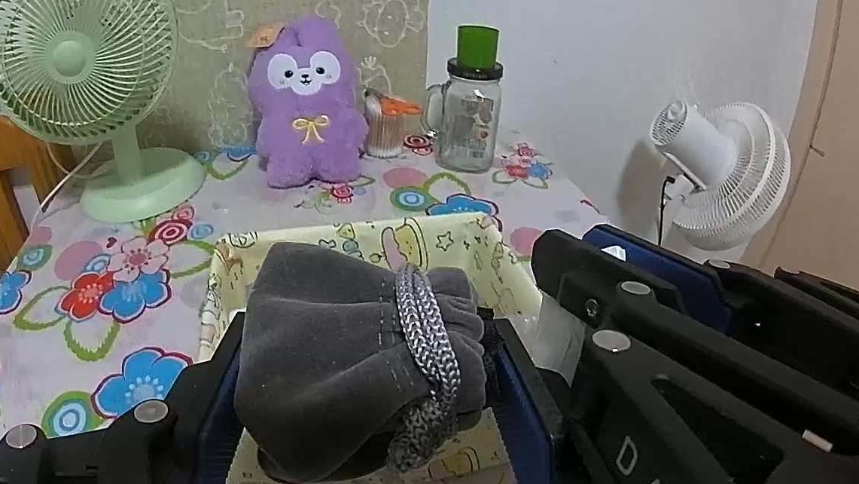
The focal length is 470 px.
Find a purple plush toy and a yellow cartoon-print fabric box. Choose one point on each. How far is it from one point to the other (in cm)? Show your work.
Purple plush toy: pixel (303, 82), depth ~ 54.7 cm
Yellow cartoon-print fabric box: pixel (467, 242), depth ~ 33.9 cm
Gap in the image plane ~ 23.2 cm
Depth gap = 54.7 - 33.9 = 20.8 cm
Straight-line distance = sqrt(gap in the image plane**2 + depth gap**2) = sqrt(23.2**2 + 20.8**2) = 31.2 cm
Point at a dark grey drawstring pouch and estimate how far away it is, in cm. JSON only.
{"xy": [333, 392], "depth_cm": 8.2}
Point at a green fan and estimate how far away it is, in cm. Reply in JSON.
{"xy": [77, 44], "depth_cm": 34.8}
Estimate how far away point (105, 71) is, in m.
0.376
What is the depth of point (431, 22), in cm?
63.7
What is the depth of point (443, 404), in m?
0.084
